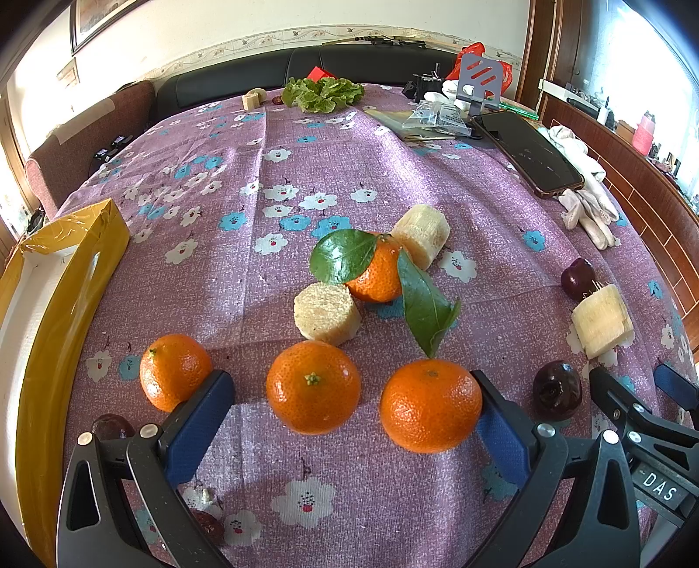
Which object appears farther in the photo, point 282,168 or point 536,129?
point 536,129

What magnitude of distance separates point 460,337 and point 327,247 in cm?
7.8

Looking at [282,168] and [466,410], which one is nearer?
[466,410]

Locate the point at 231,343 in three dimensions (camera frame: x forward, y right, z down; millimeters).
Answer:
(123, -57, 24)

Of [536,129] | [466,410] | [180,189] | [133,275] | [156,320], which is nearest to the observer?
[466,410]

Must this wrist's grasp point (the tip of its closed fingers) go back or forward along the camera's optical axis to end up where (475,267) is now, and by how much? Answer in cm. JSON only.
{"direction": "forward", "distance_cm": 2.1}

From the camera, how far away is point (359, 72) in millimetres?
975

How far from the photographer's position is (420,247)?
13.0 centimetres

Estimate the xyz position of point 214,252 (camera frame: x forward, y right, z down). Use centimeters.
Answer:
(15.9, -8.7, -2.7)

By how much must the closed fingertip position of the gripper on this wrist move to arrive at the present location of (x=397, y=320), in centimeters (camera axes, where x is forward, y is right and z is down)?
(0.1, 2.5, -2.2)

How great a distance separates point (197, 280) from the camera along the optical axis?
14.6cm

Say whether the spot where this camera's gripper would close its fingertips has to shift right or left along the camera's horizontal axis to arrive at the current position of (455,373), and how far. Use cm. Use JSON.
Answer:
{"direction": "right", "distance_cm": 3.7}

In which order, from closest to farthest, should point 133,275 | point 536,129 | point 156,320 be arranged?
point 156,320 < point 133,275 < point 536,129

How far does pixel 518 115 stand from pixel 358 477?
0.42 m

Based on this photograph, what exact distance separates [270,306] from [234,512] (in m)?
0.10

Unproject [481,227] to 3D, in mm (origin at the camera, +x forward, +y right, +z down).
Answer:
(165, 92, -46)

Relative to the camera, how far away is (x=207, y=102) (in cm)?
100.8

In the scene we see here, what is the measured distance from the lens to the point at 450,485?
83 millimetres

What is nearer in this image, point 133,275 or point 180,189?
point 133,275

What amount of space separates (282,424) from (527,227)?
0.22m

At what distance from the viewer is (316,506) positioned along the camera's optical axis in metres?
0.08

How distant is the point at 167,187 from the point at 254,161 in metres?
0.10

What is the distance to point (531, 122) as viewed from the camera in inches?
10.08

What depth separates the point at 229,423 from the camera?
99 mm

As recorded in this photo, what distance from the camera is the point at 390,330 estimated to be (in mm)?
128

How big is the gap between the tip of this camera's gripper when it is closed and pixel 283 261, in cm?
7.0

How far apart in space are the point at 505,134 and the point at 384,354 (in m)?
0.31
